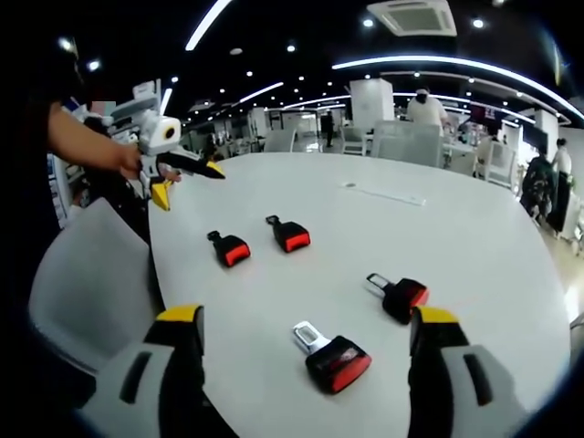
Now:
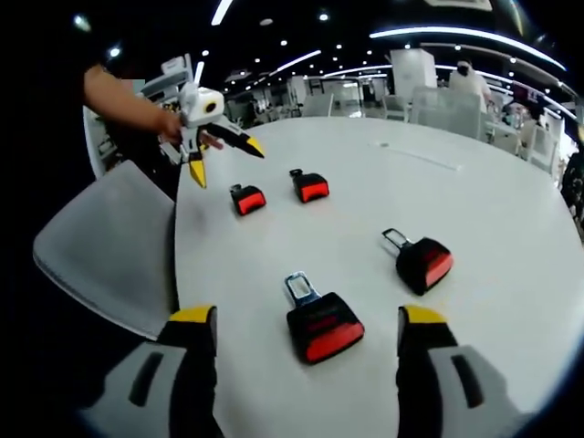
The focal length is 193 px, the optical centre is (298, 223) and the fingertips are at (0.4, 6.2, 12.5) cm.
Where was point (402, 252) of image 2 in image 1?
[387, 292]
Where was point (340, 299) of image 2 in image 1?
[347, 340]
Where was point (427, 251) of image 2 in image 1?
[408, 289]
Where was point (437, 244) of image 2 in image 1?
[415, 282]
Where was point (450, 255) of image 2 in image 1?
[426, 290]
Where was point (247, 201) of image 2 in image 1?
[233, 253]
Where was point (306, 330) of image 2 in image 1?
[325, 369]
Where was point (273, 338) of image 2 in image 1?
[294, 381]
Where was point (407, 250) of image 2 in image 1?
[391, 290]
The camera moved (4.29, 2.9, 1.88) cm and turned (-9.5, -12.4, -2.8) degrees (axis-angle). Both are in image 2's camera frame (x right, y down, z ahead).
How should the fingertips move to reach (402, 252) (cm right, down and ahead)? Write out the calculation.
Same point in image 1: (387, 292)
Lens distortion: significant, but it mostly cancels in the depth
Corrected for the turn = (387, 292) rotated by (9.5, 12.4, 2.8) degrees = (435, 270)
Shift in x = 435 - 402 = 33 px
Pixels from centre = 435 - 298 = 137 px
Depth = (focal length · move right - pixels from centre · move ahead) / shift = (193 · 4.29 - 137 · 1.88) / 33 = (827.97 - 257.56) / 33 = 570.41 / 33 = 17.3 cm
Right of the camera ≈ 10.5 cm
Down from the camera ≈ 2.9 cm
From the fingertips = (right, down, depth) - fingertips = (10.5, 2.9, 17.3) - (0.4, 6.2, 12.5) = (10.1, -3.3, 4.8) cm
Would closing now pinch that exact spot? no
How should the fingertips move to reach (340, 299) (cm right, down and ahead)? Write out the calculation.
Same point in image 1: (347, 340)
Lens distortion: too large to triangulate
Depth by eye ≈ 13.2 cm
Right of the camera ≈ 3.1 cm
Down from the camera ≈ 5.6 cm
From the fingertips = (right, down, depth) - fingertips = (3.1, 5.6, 13.2) - (0.4, 6.2, 12.5) = (2.7, -0.6, 0.7) cm
Would closing now pinch that exact spot? maybe
